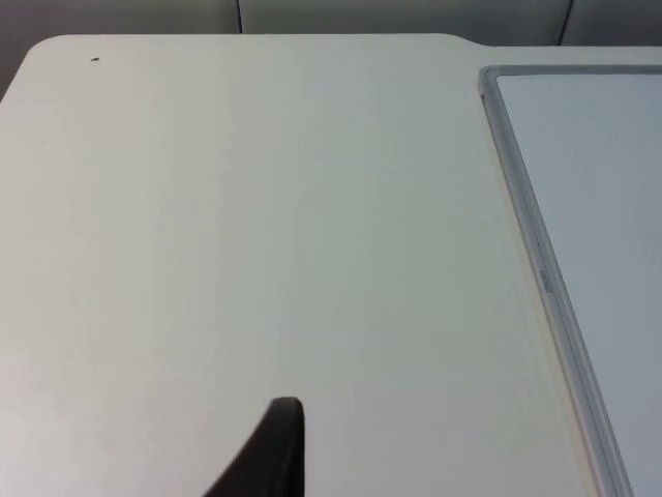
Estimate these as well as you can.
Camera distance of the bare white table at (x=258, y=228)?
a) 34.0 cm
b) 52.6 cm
b
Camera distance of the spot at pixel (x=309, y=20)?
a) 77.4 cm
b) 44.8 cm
a
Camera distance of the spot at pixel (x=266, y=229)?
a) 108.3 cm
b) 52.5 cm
b
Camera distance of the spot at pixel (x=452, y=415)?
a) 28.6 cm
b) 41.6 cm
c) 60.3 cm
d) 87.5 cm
b
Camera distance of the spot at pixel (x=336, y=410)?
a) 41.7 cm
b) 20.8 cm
a
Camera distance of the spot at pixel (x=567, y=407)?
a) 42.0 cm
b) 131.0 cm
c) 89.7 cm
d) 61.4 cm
a
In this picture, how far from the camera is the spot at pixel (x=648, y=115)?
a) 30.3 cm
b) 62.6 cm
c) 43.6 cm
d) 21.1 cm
b
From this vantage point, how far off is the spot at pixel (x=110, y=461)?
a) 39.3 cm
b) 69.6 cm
a
